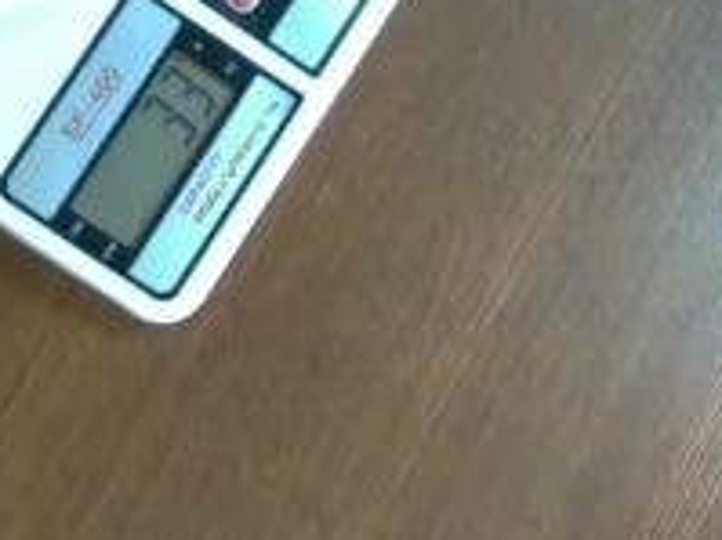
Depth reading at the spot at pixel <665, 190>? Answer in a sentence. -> From the viewpoint of this photo, the spot at pixel <665, 190> is 35.3 cm away.
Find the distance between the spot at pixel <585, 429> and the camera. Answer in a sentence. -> The estimated depth of the spot at pixel <585, 429> from the camera is 34.0 cm.
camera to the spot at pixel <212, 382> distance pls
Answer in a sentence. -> The depth of the spot at pixel <212, 382> is 32.4 cm.
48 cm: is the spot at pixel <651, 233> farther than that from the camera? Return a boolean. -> false
